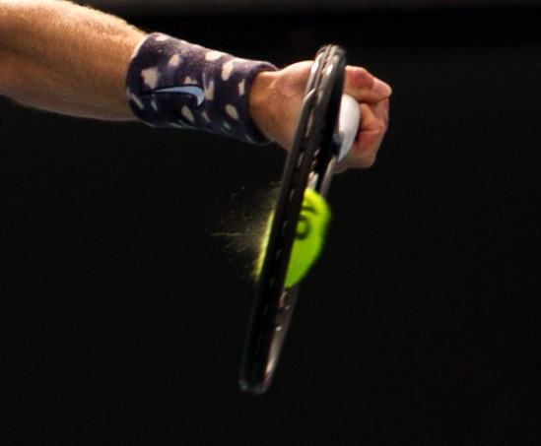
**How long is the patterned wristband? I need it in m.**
It's about 0.13m long.

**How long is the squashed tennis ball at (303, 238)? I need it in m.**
It's about 0.06m long.

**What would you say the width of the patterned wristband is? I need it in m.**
Just about 0.07m.

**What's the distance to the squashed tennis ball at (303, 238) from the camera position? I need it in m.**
Estimated at 1.27m.

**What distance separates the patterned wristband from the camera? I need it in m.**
About 1.56m from the camera.

